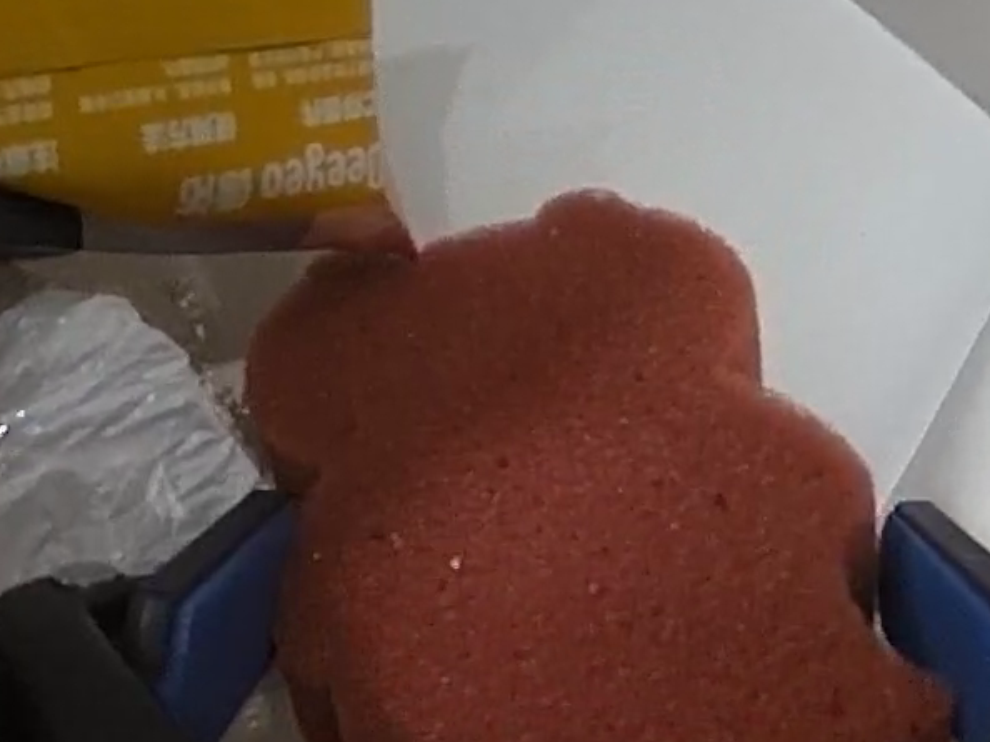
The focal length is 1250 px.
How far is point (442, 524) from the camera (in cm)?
13.0
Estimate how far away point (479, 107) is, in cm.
24.2
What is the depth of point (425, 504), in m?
0.13
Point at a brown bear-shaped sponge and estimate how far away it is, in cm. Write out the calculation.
Pixel: (582, 574)
Opposite edges: (279, 648), (871, 488)
Size in pixels = √((871 − 279)² + (648 − 488)²) = 613 px
True size ≈ 6.5 cm
Depth = focal length × true size ÷ size in pixels = 1250 × 6.5 ÷ 613 = 13.3 cm
